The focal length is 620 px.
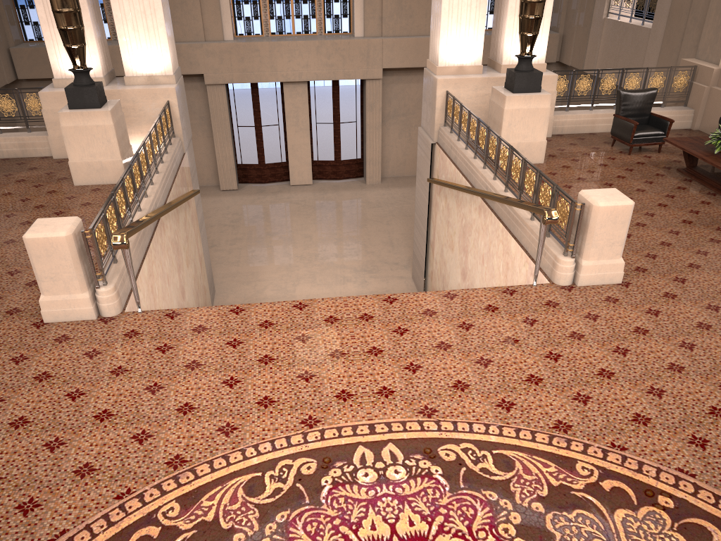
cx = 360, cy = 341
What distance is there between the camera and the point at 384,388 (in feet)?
15.1

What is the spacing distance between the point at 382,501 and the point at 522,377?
5.34 ft

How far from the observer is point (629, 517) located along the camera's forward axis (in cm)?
358

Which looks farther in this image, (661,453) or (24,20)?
(24,20)

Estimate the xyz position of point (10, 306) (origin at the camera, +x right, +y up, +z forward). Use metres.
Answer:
(-3.20, 0.33, 5.69)

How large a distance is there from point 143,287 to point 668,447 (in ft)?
16.3

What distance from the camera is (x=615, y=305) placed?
5604 mm

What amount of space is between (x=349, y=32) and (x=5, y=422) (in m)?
14.6

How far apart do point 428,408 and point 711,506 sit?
1819 mm

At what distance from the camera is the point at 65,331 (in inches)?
209

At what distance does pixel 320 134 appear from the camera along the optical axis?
663 inches

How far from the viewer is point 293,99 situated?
52.3ft

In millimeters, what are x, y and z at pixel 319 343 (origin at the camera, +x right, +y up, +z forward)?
(-340, -14, 5122)

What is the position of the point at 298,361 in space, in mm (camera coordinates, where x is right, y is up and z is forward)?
(-492, -158, 4903)

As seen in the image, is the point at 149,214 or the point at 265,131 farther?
the point at 265,131

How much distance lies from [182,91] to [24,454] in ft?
24.3

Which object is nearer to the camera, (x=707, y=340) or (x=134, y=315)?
(x=707, y=340)

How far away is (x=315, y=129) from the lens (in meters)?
16.8

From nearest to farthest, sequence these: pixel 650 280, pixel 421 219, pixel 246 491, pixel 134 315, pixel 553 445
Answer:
pixel 246 491 < pixel 553 445 < pixel 134 315 < pixel 650 280 < pixel 421 219

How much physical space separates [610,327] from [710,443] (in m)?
1.46

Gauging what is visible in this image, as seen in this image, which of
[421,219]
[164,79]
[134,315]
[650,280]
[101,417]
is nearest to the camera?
[101,417]

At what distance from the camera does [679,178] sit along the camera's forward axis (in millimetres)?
8479

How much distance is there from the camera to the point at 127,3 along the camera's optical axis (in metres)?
8.75
